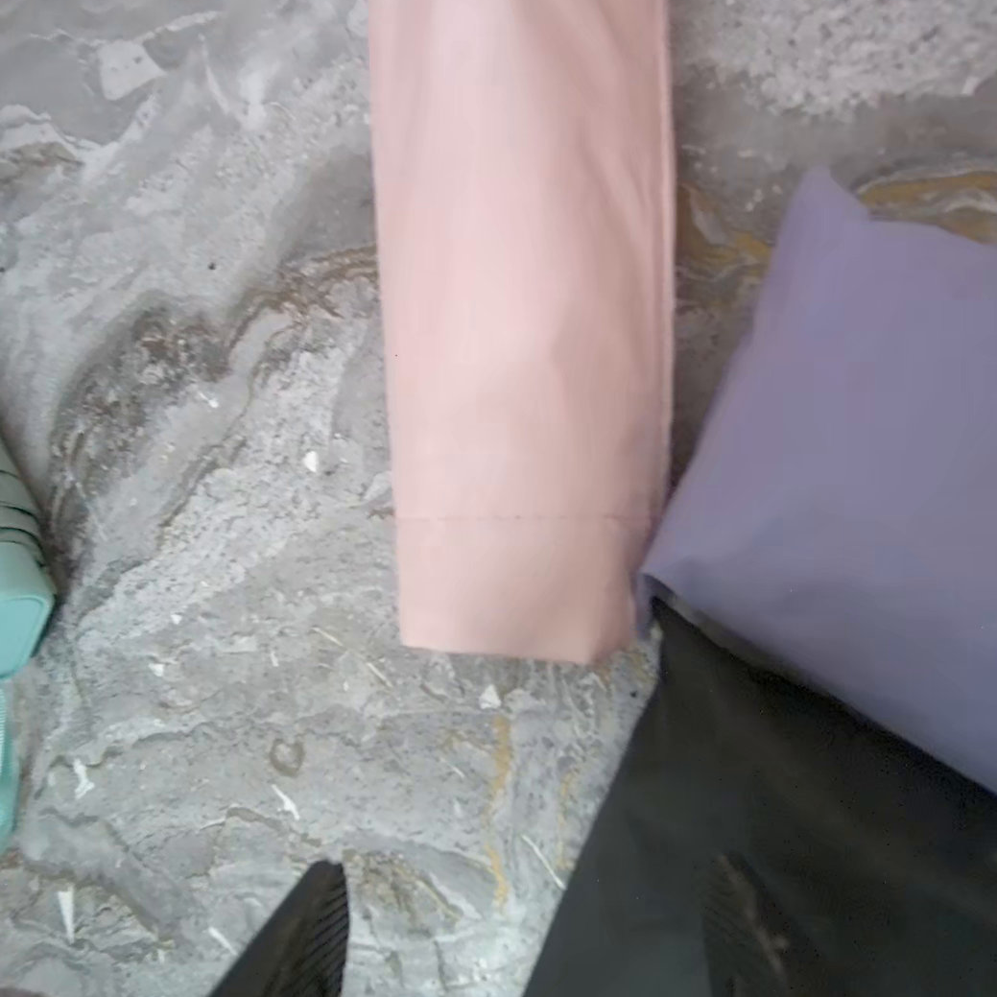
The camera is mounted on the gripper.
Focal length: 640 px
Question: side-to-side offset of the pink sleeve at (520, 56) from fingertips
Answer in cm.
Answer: left: 0.4

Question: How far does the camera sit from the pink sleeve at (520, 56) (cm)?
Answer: 12.4

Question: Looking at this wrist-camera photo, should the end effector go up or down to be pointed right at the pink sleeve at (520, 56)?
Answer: up

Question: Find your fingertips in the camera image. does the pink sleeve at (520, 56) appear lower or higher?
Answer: higher

